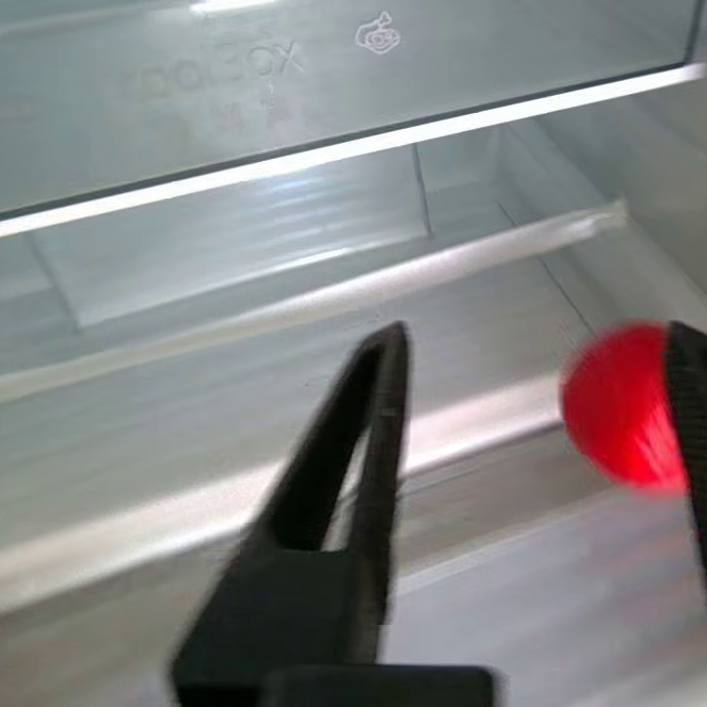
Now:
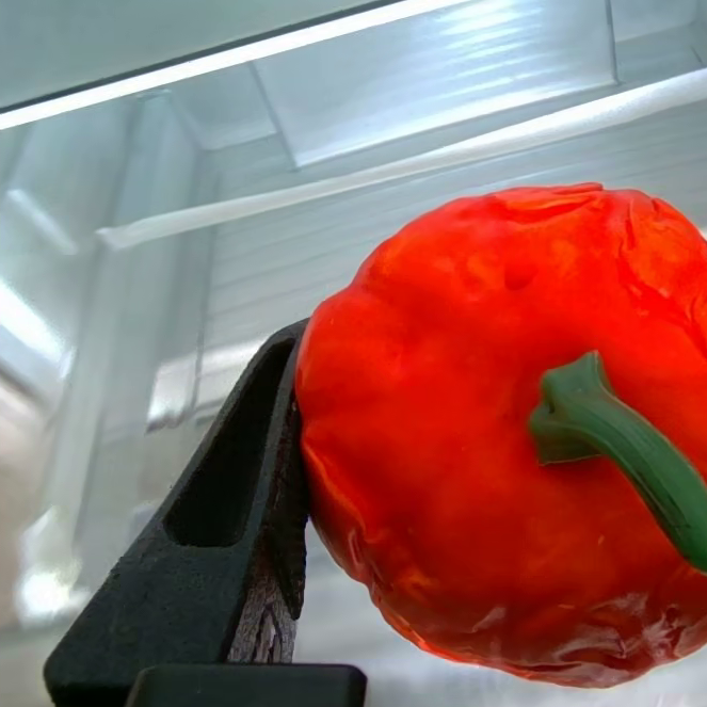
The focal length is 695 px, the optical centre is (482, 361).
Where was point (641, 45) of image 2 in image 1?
[450, 196]
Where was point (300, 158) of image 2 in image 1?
[83, 317]
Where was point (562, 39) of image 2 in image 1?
[374, 190]
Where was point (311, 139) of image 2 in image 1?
[97, 294]
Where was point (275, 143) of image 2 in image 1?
[51, 300]
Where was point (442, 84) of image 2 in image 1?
[249, 237]
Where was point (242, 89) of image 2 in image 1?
[9, 246]
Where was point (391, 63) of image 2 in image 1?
[192, 217]
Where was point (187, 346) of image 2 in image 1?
out of view
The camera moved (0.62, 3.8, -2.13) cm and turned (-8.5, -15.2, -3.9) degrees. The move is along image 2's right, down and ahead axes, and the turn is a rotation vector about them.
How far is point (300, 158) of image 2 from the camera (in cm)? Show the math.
Same point in image 1: (83, 317)
Lens distortion: small
Without the rotation = (83, 317) rotated by (8.5, 15.2, 3.9) degrees = (301, 202)
Shift in y = 202 - 158 = 44 px
Pixels from centre = 202 - 361 = -159 px
Depth = (focal length * move down - pixels from centre * move ahead) / shift = (695 * 3.8 - (-159) * (-2.13)) / 44 = (2641 - 338.67) / 44 = 2302.33 / 44 = 52.3 cm
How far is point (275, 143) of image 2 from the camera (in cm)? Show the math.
Same point in image 1: (51, 300)
Lens distortion: small
Without the rotation = (51, 300) rotated by (8.5, 15.2, 3.9) degrees = (275, 186)
Shift in y = 186 - 143 = 43 px
Pixels from centre = 186 - 361 = -175 px
Depth = (focal length * move down - pixels from centre * move ahead) / shift = (695 * 3.8 - (-175) * (-2.13)) / 43 = (2641 - 372.75) / 43 = 2268.25 / 43 = 52.8 cm
